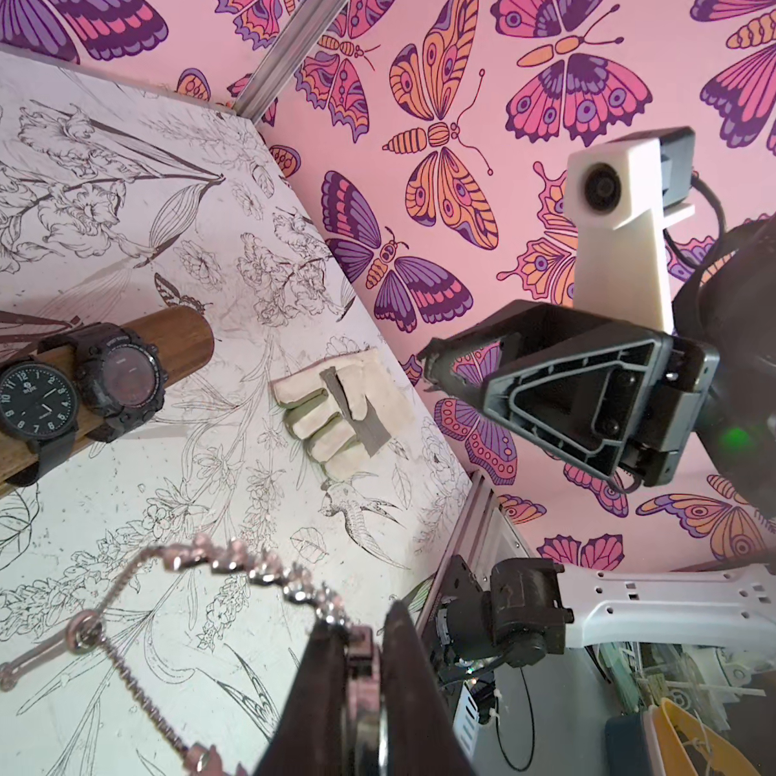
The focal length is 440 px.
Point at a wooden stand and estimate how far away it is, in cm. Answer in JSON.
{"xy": [190, 348], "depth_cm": 33.4}
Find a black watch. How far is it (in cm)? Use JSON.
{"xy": [121, 378], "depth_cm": 26.6}
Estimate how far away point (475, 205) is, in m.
0.664
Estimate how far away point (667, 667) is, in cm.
93.4
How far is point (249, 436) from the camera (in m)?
0.445
